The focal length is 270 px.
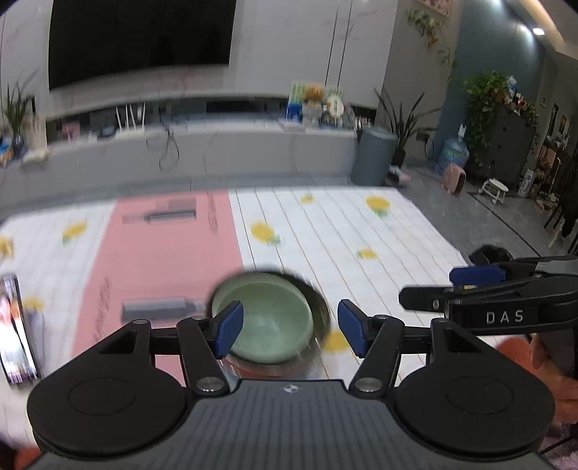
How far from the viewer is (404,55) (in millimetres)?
1651

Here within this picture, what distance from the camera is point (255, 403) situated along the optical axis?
0.175 feet

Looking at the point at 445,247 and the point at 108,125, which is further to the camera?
the point at 108,125

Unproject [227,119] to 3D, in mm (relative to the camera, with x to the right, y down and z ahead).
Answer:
(-438, -855, 1709)

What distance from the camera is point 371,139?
5.264ft

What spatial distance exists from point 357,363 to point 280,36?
1863mm

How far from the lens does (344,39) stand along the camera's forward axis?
1.499m

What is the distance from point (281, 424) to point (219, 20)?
1.792 m

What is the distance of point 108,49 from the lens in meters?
1.019

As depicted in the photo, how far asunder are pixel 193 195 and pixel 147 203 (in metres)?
0.123

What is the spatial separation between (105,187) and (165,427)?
1.824 m

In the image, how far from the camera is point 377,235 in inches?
24.23

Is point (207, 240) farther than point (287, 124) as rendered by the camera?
No

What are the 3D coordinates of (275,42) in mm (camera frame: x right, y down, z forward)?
(-98, -1313, 1421)

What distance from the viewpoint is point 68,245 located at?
44.7cm

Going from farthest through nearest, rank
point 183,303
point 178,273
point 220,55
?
point 220,55 → point 178,273 → point 183,303

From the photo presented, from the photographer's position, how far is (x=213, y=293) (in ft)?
0.894

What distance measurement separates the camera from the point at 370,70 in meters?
1.695

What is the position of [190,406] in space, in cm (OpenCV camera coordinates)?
(-2.4, 3.9, 5.2)

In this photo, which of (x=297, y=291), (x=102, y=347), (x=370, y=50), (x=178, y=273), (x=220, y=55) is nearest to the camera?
(x=102, y=347)

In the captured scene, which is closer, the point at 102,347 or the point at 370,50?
the point at 102,347

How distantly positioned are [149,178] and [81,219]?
1.071m

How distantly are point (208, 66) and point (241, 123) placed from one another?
1.489 ft
